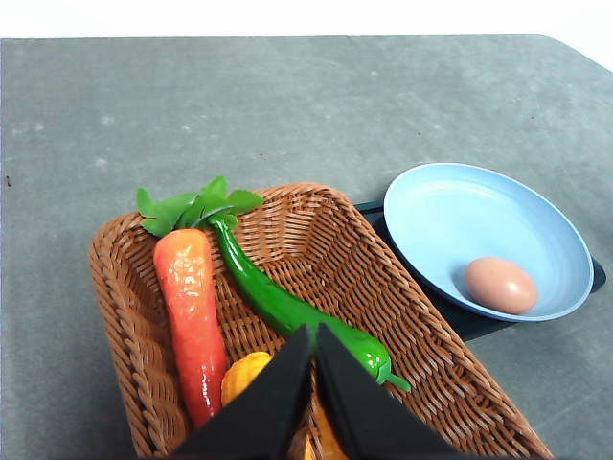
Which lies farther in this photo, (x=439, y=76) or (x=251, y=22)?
(x=439, y=76)

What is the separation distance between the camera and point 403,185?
46.1 cm

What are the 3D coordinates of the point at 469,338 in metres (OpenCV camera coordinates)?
(0.127, 0.092, 0.368)

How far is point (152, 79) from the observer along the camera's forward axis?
560 mm

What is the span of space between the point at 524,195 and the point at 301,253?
271mm

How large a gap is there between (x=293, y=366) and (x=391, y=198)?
0.354 m

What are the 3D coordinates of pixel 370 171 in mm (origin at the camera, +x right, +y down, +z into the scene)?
(61, -69, 512)

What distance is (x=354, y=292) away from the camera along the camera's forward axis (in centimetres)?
34.2

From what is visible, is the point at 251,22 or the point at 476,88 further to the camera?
the point at 476,88

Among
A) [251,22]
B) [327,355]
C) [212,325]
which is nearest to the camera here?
[327,355]

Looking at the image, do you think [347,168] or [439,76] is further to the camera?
[439,76]

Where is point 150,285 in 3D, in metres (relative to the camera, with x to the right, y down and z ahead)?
(-0.121, 0.040, 0.313)

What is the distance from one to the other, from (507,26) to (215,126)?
0.759 meters

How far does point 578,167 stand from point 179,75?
563mm

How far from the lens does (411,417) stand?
0.254ft

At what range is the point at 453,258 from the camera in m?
0.427

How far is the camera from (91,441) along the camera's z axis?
0.855 ft

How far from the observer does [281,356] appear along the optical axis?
10.3 cm

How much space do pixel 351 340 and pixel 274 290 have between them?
0.067 m

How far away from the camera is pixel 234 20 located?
0.673 m

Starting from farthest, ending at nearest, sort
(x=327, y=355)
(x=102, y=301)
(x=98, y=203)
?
(x=98, y=203)
(x=102, y=301)
(x=327, y=355)

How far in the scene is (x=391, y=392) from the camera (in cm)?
30.4

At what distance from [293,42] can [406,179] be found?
393 millimetres
